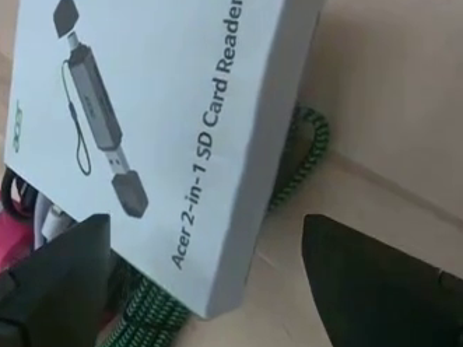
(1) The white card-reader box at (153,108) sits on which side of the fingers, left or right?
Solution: left
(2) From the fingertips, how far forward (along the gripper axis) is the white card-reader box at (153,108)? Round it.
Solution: 0.02 m
